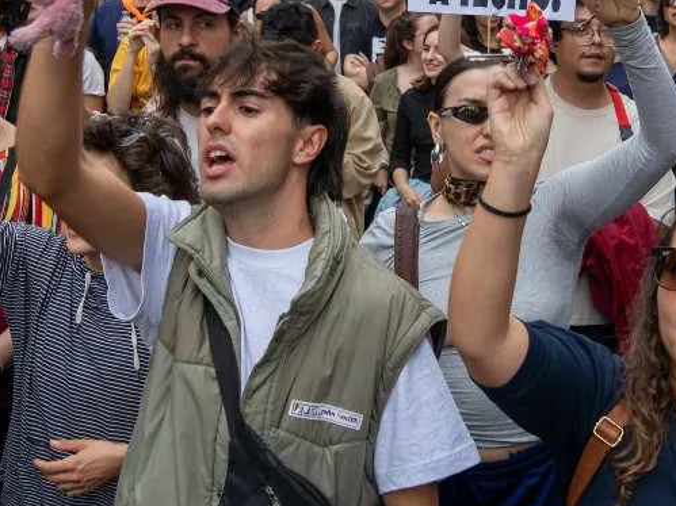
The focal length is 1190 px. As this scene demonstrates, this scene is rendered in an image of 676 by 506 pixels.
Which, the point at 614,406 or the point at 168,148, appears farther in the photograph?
the point at 168,148

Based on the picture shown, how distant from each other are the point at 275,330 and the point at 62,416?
93 centimetres

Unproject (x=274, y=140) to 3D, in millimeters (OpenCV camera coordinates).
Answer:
(-139, -249, 2624)

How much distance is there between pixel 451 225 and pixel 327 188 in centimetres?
56

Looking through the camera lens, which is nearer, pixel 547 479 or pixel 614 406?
pixel 614 406

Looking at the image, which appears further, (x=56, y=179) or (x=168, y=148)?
(x=168, y=148)

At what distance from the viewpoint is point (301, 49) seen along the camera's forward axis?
109 inches

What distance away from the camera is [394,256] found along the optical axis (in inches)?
125

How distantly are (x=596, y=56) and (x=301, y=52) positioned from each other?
1801 mm

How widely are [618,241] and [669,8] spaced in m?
3.76

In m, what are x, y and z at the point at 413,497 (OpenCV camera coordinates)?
(0.16, 0.50, 2.48)

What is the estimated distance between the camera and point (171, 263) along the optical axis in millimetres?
2805

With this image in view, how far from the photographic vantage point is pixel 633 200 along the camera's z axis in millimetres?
3065

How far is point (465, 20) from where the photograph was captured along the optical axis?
682 cm

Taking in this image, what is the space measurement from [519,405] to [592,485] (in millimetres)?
205

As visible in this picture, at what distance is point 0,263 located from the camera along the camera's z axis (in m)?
3.23

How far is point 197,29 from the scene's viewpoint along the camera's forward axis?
4.97 m

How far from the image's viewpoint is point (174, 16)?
4946mm

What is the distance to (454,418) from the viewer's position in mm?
2522

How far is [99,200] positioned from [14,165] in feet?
3.79

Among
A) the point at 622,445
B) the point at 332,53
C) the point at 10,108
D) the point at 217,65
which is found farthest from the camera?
the point at 332,53

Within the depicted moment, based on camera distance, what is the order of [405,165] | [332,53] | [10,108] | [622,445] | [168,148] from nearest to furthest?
[622,445] < [168,148] < [10,108] < [405,165] < [332,53]

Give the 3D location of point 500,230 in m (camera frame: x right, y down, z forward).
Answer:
(0.32, -0.04, 2.36)
